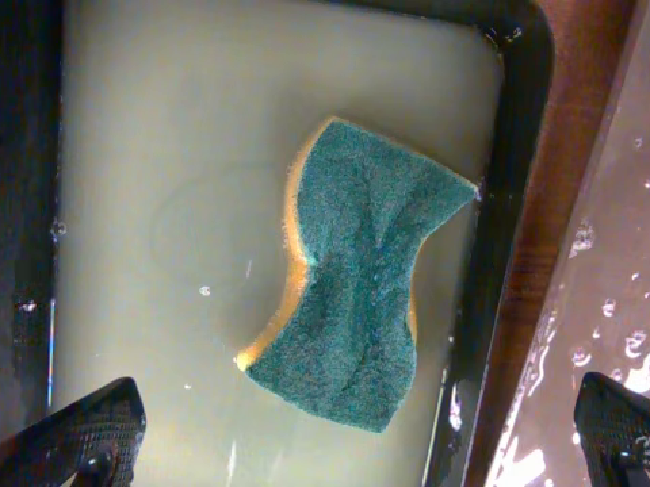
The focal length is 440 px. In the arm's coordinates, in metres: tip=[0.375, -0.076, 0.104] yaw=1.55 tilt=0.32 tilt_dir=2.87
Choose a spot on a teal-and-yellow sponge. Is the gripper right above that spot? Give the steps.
Teal-and-yellow sponge: at (362, 271)
Spot straight below the gripper: (343, 297)
Error right in the image ≈ 0.008 m
Error up in the image ≈ 0.011 m
Image right, in the arm's axes = (cos(yaw), sin(yaw)) = (cos(1.55), sin(1.55)) = (0.021, 1.000)
Image up, in the arm's axes = (-sin(yaw), cos(yaw)) = (-1.000, 0.021)
Move = error right × image right + error up × image up = 0.008 × (0.021, 1.000) + 0.011 × (-1.000, 0.021) = (-0.011, 0.008) m
Goal = tip + move = (0.375, -0.076) + (-0.011, 0.008) = (0.364, -0.068) m
Length of the move = √((-0.011)² + 0.008²) = 0.014 m
Lined up (within 0.02 m)? 0.014 < 0.02, so yes
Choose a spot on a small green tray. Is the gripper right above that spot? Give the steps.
Small green tray: at (10, 203)
Spot straight below the gripper: (343, 297)
Error right in the image ≈ -0.120 m
Error up in the image ≈ 0.038 m
Image right, in the arm's axes = (cos(yaw), sin(yaw)) = (cos(1.55), sin(1.55)) = (0.021, 1.000)
Image up, in the arm's axes = (-sin(yaw), cos(yaw)) = (-1.000, 0.021)
Move = error right × image right + error up × image up = -0.120 × (0.021, 1.000) + 0.038 × (-1.000, 0.021) = (-0.041, -0.119) m
Goal = tip + move = (0.375, -0.076) + (-0.041, -0.119) = (0.334, -0.195) m
Length of the move = √((-0.041)² + (-0.119)²) = 0.126 m
Lined up (within 0.02 m)? 0.126 ≥ 0.02, so no
